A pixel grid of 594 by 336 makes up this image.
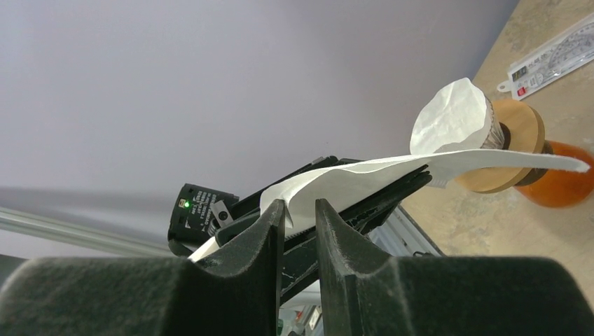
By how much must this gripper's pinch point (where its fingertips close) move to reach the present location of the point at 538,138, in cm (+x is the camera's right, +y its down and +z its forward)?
(25.1, -5.1, 16.9)

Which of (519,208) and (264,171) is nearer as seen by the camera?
(519,208)

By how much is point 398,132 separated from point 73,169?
691mm

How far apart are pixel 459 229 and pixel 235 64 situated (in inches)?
20.27

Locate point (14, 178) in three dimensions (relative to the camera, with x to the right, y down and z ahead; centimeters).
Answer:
(-57.7, 1.2, 60.1)

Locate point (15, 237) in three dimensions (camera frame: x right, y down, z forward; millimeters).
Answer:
(-749, 169, 784)

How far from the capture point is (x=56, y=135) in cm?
57.9

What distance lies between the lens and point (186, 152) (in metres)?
0.63

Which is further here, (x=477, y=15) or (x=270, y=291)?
(x=477, y=15)

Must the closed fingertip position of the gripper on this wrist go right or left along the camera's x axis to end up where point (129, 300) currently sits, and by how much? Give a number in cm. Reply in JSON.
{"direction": "left", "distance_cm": 1.6}

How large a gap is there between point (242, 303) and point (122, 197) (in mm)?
708

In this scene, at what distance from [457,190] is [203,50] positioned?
1.784 ft

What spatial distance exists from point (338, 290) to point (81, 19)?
643 millimetres

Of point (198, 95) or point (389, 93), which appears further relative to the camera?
point (389, 93)

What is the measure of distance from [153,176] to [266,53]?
0.35 meters

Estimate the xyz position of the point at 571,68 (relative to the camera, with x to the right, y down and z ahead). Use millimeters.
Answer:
(399, -155, 446)

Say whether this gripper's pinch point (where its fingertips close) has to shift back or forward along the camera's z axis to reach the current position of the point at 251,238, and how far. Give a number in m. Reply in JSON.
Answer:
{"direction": "back", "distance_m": 0.056}

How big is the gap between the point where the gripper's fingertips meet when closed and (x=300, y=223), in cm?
2.8

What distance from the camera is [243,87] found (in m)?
0.59

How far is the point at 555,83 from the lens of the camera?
0.46 metres

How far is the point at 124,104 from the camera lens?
57.4cm

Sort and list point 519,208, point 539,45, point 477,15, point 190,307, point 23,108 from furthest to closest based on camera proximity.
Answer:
point 477,15, point 23,108, point 539,45, point 519,208, point 190,307

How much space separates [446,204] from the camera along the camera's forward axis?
1.941ft

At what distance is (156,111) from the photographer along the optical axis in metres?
0.59

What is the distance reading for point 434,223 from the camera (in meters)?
0.60

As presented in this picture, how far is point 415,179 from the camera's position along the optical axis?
14.8cm

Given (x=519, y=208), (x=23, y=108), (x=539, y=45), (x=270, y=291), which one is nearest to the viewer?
(x=270, y=291)
